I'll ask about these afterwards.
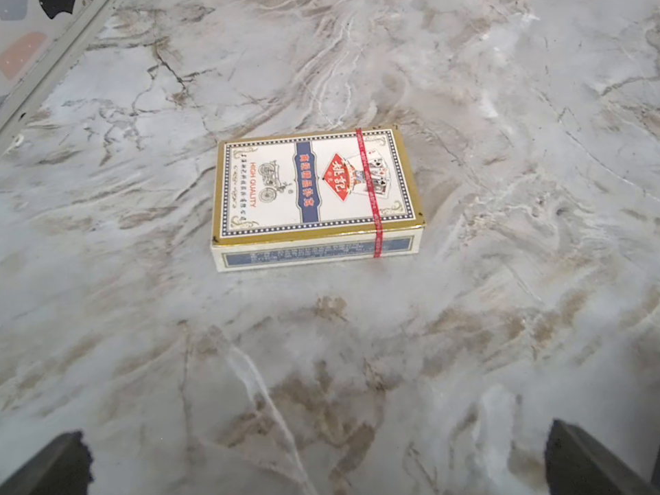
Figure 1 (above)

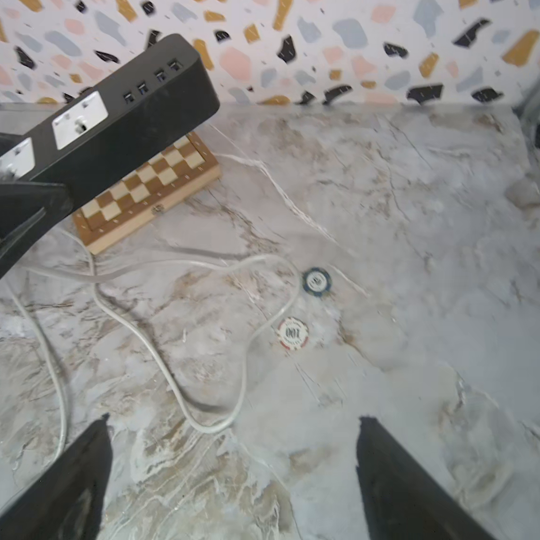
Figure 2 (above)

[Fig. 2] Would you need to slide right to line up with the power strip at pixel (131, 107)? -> No
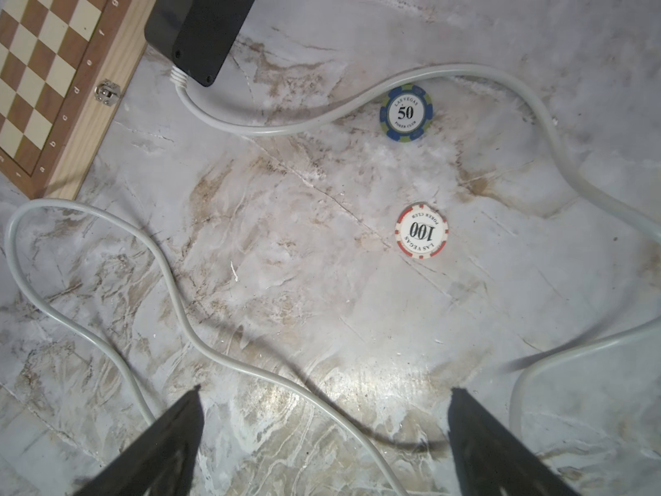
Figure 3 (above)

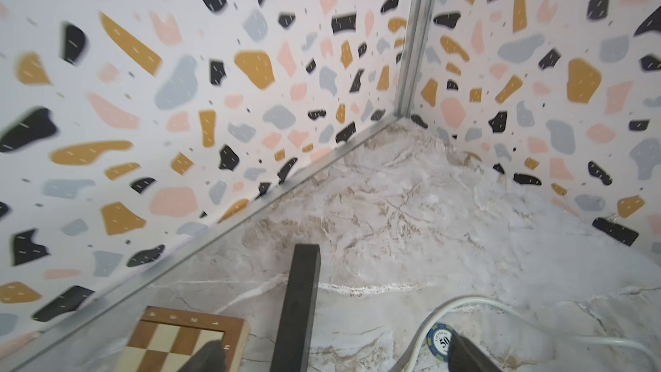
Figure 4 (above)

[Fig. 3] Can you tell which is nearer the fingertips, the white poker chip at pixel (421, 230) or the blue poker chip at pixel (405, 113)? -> The white poker chip is the closer one.
